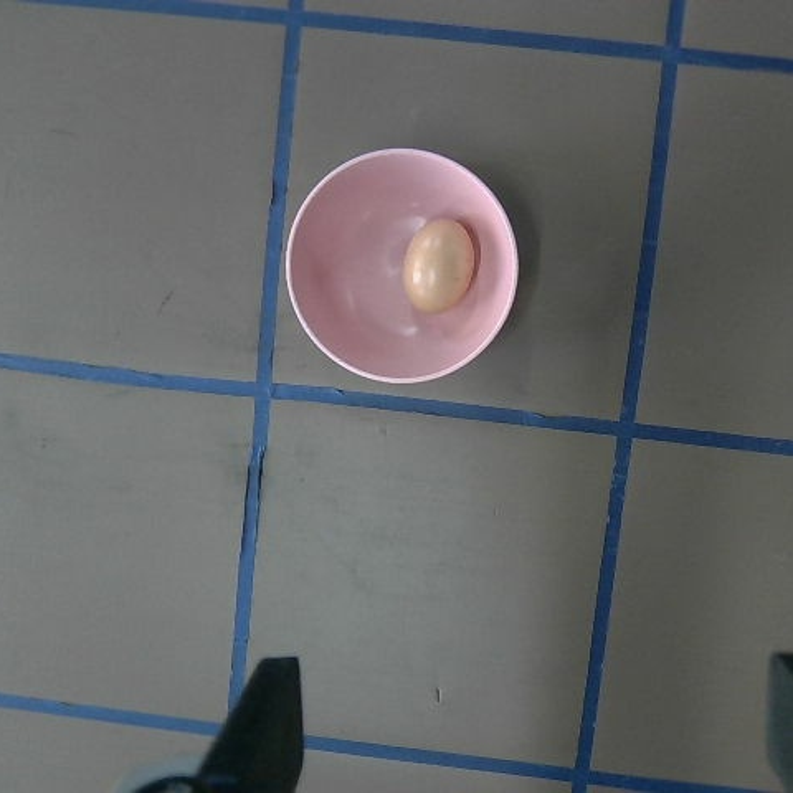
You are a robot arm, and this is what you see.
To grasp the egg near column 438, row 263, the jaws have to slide left.
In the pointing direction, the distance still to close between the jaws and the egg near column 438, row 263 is 31 centimeters.
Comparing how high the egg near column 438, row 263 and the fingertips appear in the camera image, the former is higher.
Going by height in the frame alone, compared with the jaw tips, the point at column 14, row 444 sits higher.
